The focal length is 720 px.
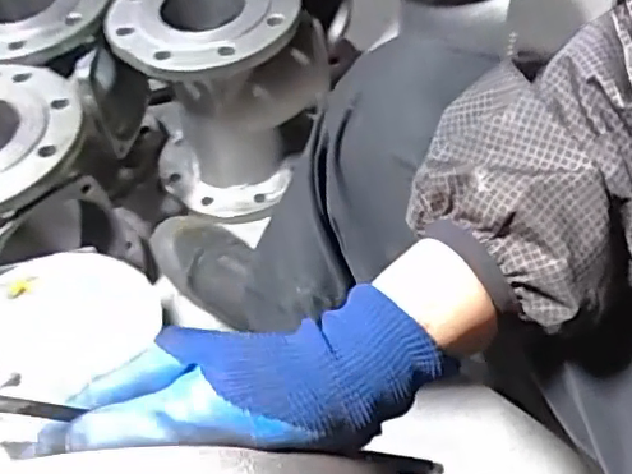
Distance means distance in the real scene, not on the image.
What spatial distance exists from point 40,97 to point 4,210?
13.8cm

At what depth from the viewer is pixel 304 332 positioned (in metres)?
0.289

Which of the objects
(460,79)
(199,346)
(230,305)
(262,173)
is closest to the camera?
(199,346)

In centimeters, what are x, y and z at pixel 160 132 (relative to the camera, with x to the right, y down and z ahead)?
(-23.0, -15.4, 108.4)

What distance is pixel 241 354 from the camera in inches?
11.06

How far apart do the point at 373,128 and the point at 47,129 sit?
1.437 ft

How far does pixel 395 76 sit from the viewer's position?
0.393 m

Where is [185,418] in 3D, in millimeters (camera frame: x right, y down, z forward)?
(-48, 67, 265)

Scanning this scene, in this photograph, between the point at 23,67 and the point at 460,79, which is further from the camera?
the point at 23,67

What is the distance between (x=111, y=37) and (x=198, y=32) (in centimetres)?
10.1

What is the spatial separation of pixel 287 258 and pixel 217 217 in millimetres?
423

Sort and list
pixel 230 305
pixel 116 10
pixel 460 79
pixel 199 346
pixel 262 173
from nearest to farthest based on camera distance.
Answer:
pixel 199 346 < pixel 460 79 < pixel 230 305 < pixel 116 10 < pixel 262 173

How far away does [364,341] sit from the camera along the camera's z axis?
0.284 metres

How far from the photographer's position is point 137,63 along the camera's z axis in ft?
2.581

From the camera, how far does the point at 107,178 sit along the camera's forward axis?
96.7 centimetres

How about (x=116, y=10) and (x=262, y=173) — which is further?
(x=262, y=173)

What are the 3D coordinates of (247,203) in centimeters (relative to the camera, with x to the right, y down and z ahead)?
(-9.0, -4.3, 95.2)

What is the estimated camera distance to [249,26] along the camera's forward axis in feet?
2.674

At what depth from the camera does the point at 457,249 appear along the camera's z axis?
0.998 ft

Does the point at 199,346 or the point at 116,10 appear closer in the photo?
the point at 199,346

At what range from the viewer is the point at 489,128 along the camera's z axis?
0.316m

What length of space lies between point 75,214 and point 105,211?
0.135 metres

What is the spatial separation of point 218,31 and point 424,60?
466 mm
